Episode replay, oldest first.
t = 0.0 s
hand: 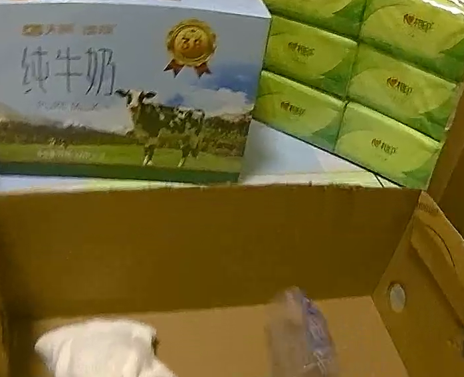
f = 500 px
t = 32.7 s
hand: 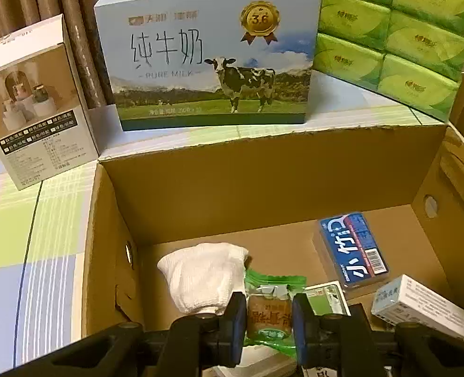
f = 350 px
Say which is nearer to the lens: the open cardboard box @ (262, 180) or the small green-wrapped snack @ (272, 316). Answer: small green-wrapped snack
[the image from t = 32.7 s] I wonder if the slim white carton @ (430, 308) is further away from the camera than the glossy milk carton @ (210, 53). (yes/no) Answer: no
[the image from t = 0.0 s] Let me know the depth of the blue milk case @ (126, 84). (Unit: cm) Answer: 47.8
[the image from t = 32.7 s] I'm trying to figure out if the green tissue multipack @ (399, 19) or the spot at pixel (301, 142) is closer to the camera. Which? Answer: spot at pixel (301, 142)
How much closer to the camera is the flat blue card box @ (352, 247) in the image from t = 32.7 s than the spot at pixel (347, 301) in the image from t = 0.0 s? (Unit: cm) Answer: 12.1
